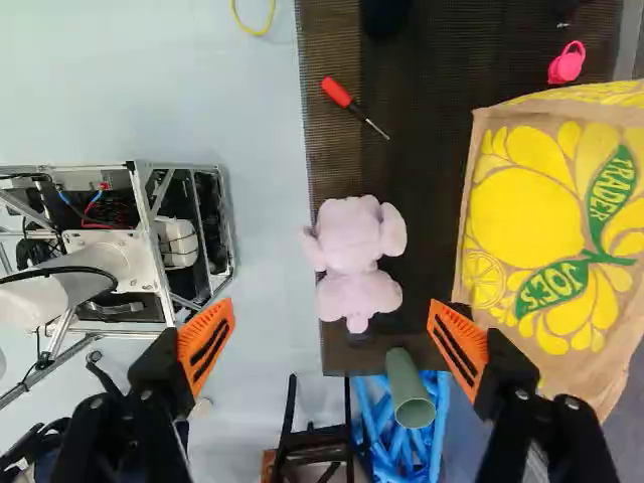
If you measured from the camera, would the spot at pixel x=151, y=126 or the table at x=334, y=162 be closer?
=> table at x=334, y=162
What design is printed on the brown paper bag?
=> Yellow lemons with green leaves
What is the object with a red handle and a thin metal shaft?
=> A screwdriver
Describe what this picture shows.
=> Two orange-tipped gripper fingers are held above a dark mat with a plush toy and a screwdriver on it, with a printed paper bag on the right and a metal-framed machine on the left.
